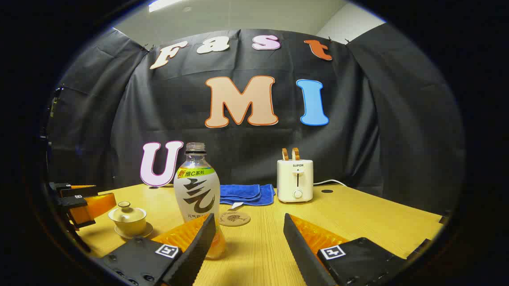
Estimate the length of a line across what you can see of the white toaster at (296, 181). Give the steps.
True span ≈ 12.9 cm
Edges: (276, 181), (313, 181)
Span in the image = 313 - 276 = 37 px
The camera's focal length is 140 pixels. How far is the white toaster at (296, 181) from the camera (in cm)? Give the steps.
Depth = focal length × true span / span in the image = 140 × 12.9 / 37 = 48.8 cm
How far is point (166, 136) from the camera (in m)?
0.744
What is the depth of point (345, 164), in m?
0.701
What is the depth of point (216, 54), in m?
0.723
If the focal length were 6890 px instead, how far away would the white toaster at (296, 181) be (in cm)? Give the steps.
Depth = focal length × true span / span in the image = 6890 × 12.9 / 37 = 2402.2 cm
